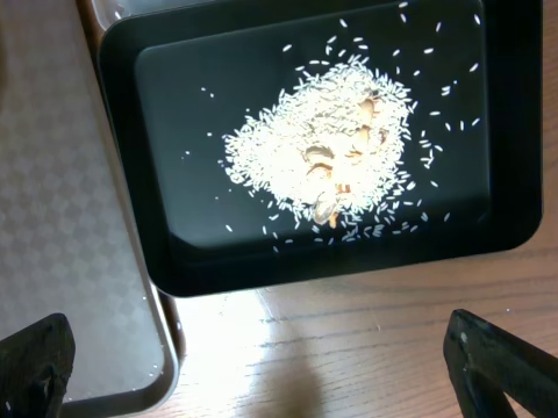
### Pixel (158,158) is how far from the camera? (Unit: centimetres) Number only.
28.0

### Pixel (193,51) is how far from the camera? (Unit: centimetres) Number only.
26.5

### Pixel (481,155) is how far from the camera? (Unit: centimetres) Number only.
29.5

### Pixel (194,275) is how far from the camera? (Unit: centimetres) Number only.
29.2

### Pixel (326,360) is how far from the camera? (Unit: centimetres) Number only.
33.0

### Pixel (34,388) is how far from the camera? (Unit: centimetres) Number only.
8.0

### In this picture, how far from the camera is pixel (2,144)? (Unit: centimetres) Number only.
27.0

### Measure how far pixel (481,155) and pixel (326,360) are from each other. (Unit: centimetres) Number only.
20.8

